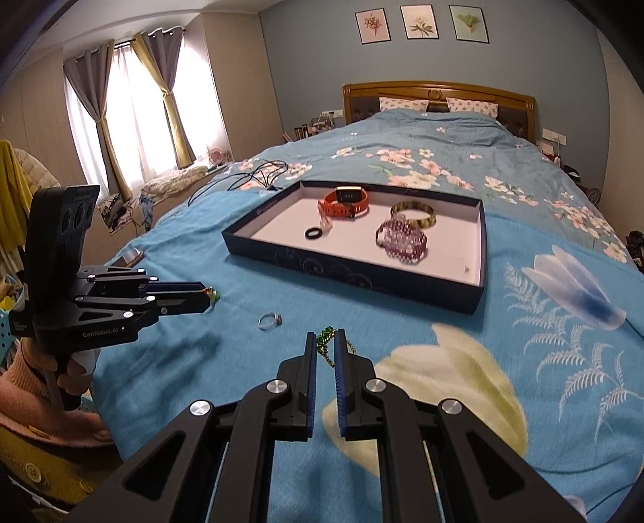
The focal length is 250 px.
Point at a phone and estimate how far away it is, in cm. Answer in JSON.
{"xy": [133, 255], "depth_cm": 36.7}
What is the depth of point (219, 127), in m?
2.065
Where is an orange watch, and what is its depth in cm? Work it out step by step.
Location: (349, 196)
Edges: (318, 202), (368, 202)
Size in the image = 368 - 318 = 50 px
Physical size ≈ 7.3 cm
Depth = focal length × physical size / size in the image = 250 × 7.3 / 50 = 36.5 cm
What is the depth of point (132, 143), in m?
1.563
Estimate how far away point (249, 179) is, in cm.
93.5
